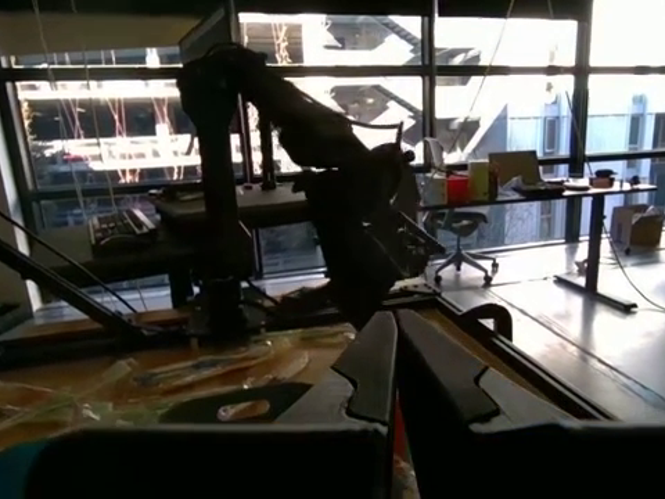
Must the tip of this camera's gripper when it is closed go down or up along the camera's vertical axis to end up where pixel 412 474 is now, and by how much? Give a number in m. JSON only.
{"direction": "down", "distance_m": 0.184}

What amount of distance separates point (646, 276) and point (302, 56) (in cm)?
312.1

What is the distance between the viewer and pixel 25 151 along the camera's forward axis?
321.0cm

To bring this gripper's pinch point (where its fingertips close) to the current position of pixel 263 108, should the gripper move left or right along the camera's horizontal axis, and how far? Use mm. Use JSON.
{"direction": "left", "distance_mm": 99}

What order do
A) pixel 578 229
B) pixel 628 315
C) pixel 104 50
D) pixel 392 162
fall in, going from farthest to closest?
pixel 578 229 → pixel 104 50 → pixel 628 315 → pixel 392 162

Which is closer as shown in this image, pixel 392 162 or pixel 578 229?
pixel 392 162

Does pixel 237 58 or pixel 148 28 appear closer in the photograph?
pixel 237 58

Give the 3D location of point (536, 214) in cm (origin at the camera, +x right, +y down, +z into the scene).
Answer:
(184.8, -31.9, 395.3)

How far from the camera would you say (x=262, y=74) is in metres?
0.571

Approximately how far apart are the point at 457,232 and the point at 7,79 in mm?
3304

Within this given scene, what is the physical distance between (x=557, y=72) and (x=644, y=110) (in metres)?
1.041

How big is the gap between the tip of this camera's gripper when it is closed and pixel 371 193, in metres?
0.346

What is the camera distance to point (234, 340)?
72.5 centimetres

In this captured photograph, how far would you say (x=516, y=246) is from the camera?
3.979m

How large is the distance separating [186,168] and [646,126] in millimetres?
4196

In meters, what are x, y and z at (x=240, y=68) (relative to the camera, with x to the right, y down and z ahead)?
(-0.117, -0.231, 0.581)

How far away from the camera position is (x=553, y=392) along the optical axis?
50.8 centimetres

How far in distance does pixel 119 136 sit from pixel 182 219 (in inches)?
99.67

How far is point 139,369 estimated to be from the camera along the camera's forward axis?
64.8 cm

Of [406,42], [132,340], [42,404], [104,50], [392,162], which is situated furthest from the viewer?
[406,42]

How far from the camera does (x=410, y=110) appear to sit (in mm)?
3649

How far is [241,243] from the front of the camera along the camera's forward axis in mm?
714

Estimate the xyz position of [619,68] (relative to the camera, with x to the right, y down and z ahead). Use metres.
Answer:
(2.625, -1.651, 3.925)

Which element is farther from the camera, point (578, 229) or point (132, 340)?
point (578, 229)

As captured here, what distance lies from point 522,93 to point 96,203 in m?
3.554

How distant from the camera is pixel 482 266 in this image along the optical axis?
349.4cm

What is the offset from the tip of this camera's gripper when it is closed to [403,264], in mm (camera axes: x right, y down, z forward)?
(60, -3, 367)
